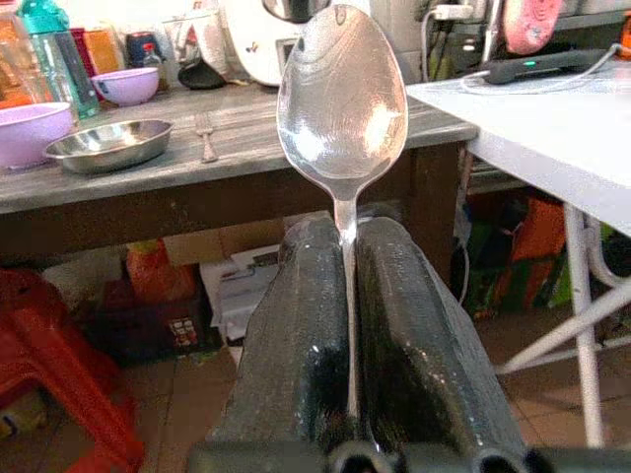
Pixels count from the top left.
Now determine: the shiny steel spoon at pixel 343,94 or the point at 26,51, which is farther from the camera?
point at 26,51
